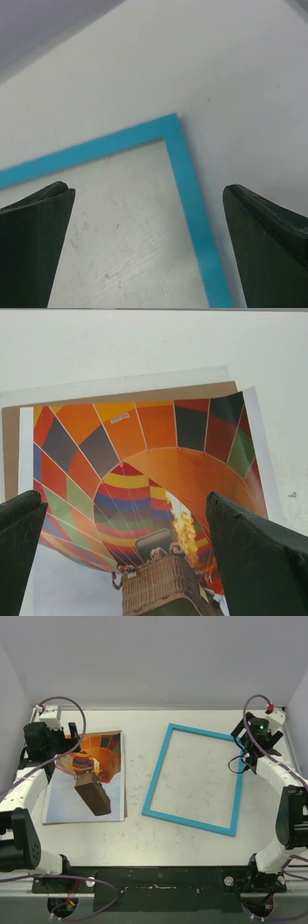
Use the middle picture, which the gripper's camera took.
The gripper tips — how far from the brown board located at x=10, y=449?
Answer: 231 millimeters
